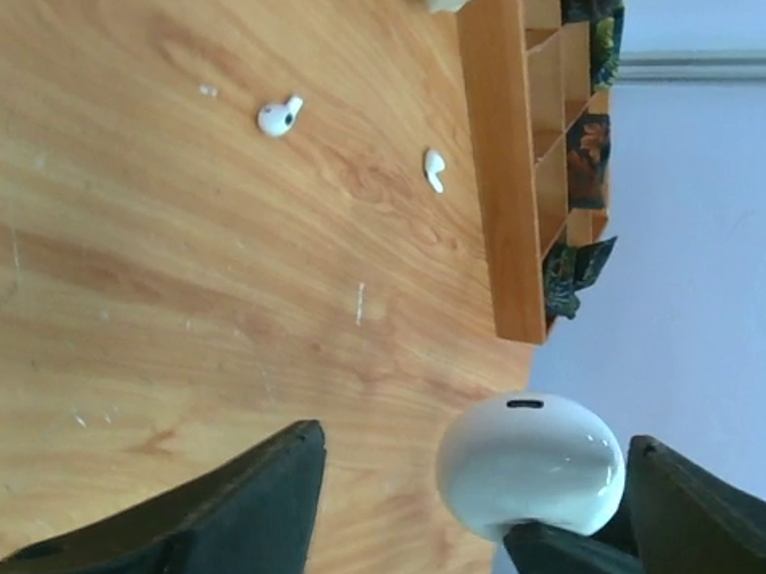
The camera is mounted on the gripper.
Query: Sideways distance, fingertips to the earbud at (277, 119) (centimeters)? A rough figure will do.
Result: left: 9 cm
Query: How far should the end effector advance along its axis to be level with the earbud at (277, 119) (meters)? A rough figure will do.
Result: around 0.19 m
